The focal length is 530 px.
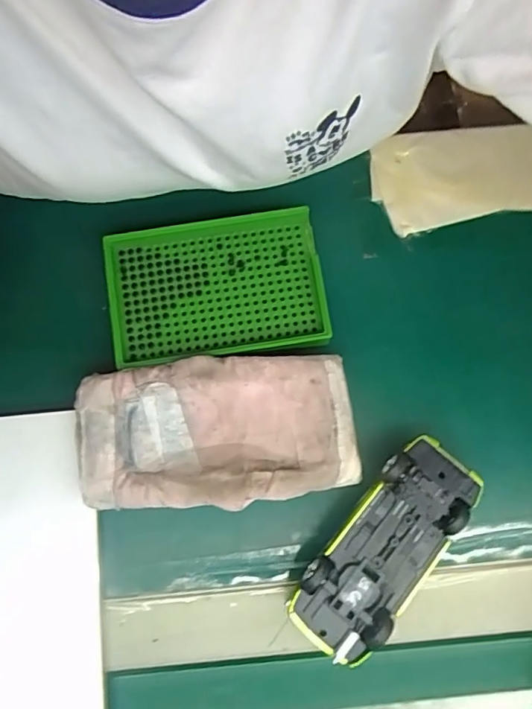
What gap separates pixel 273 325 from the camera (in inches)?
13.81

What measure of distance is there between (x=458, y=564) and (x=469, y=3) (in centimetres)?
30.3

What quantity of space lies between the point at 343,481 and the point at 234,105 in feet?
0.700

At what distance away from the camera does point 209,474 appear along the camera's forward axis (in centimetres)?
31.4

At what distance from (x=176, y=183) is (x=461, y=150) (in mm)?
217

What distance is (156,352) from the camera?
34.7 centimetres

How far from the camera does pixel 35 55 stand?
21.4 cm

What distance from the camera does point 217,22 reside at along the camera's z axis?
198mm

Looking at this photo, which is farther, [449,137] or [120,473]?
[449,137]

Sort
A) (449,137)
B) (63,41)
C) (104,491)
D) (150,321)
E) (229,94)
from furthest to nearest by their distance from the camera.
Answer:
(449,137) → (150,321) → (104,491) → (229,94) → (63,41)

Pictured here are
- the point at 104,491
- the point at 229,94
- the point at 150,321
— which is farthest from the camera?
the point at 150,321

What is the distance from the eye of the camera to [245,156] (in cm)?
26.8

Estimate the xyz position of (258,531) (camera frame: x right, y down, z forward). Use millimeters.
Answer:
(-5, 114, 341)

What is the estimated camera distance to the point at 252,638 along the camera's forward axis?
0.327 m

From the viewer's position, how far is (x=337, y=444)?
31.7 cm

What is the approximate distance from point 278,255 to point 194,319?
0.071 meters

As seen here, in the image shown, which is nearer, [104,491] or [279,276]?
[104,491]

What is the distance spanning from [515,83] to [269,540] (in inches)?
11.16

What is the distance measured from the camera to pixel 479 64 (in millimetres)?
245

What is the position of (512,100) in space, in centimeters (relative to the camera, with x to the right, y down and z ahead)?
(11.8, -12.2, 25.6)

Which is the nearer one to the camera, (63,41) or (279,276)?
(63,41)

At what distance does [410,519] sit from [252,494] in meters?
0.093

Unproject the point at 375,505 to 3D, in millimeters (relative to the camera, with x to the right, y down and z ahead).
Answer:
(64, 88, 310)
